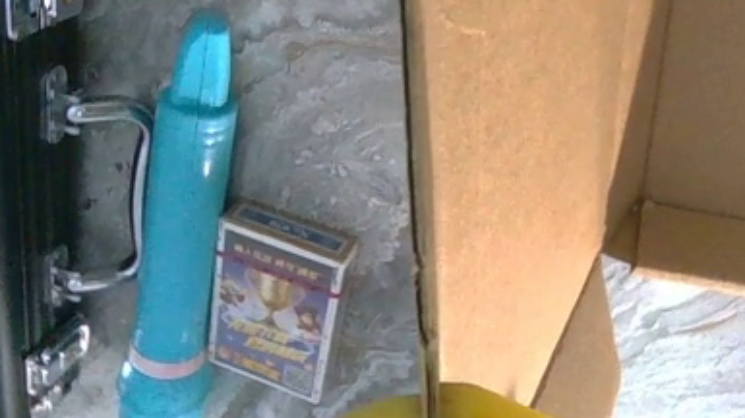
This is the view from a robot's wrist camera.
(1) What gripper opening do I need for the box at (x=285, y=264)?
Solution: That'd be about 2.3 in.
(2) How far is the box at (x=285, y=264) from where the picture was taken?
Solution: Maybe 13.0 in.
